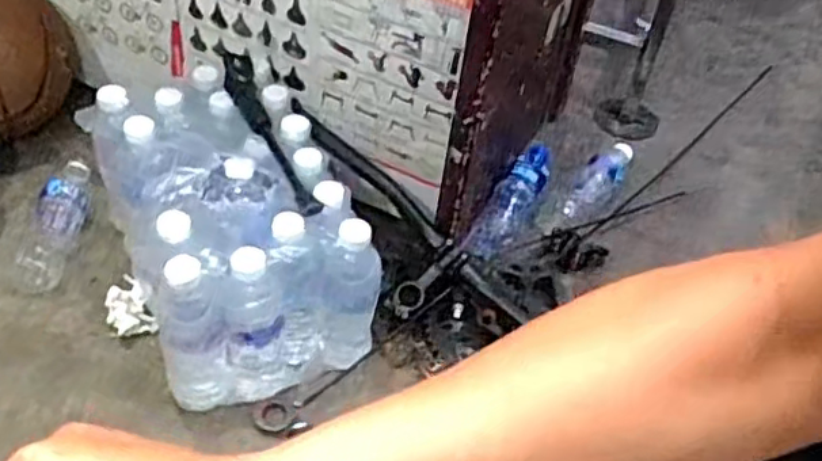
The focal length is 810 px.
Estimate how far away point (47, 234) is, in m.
1.020
